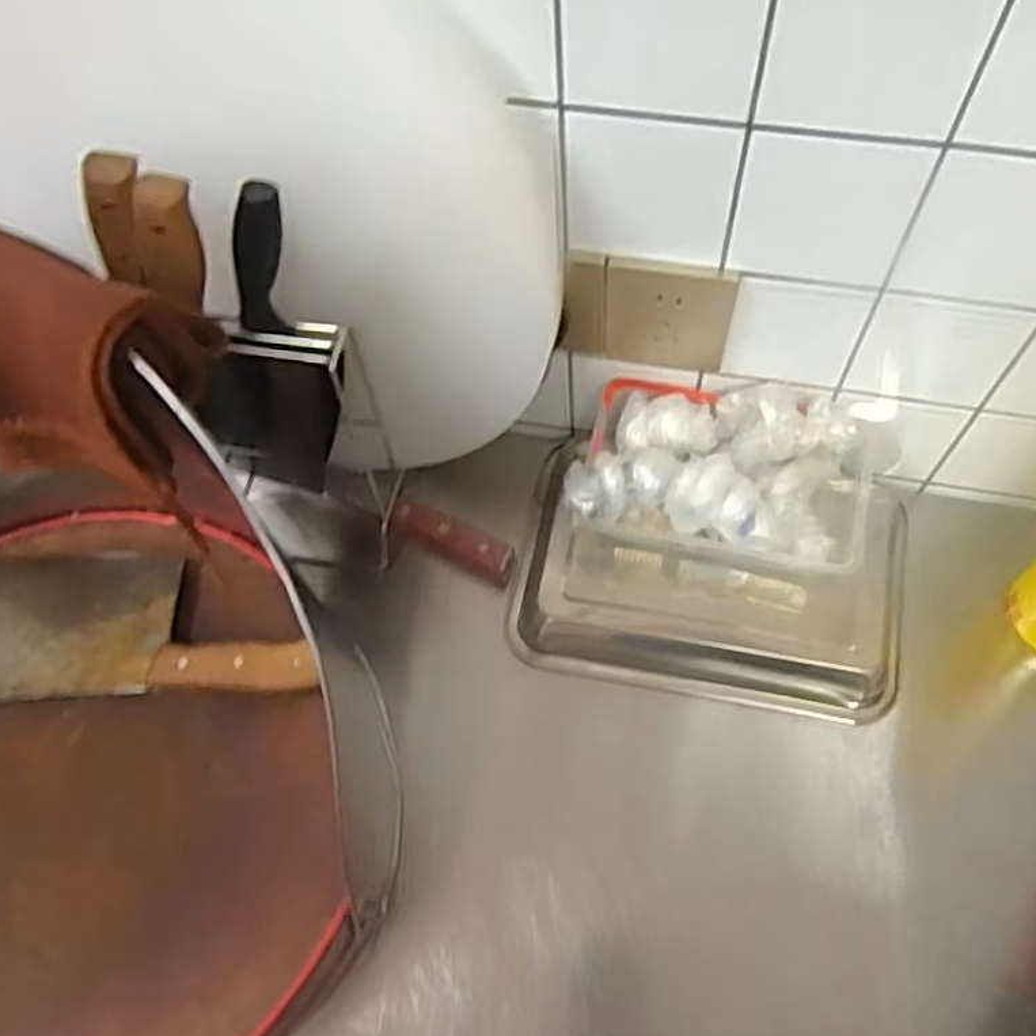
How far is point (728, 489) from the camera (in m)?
0.562
